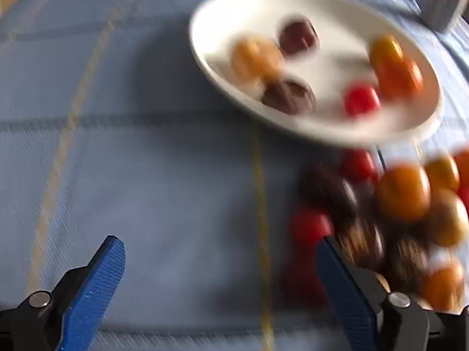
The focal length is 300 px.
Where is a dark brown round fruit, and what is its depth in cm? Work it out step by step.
Pixel: (288, 96)
Opposite edges: (266, 87), (315, 106)
Span in the image = √((315 - 266)² + (106 - 87)²) = 53 px
True span ≈ 4.0 cm
Distance from the camera = focal length · true span / span in the image = 300 · 4.0 / 53 = 22.6 cm
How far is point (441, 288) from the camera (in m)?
0.136
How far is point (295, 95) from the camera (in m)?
0.213
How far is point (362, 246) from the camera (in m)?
0.161
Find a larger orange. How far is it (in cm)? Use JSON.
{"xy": [403, 191], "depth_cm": 16.6}
